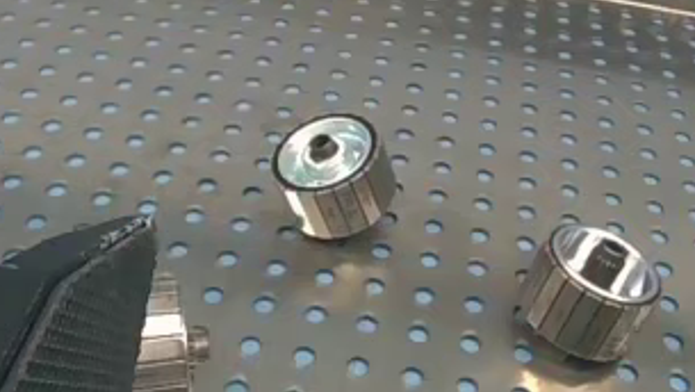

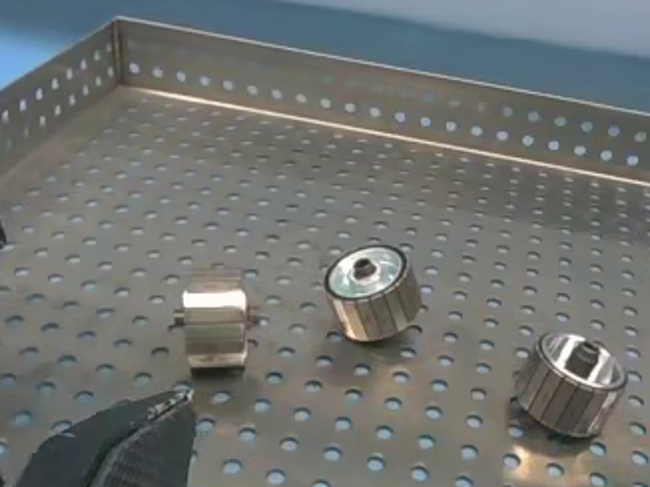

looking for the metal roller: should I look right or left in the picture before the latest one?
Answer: right
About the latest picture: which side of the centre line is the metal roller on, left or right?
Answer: right
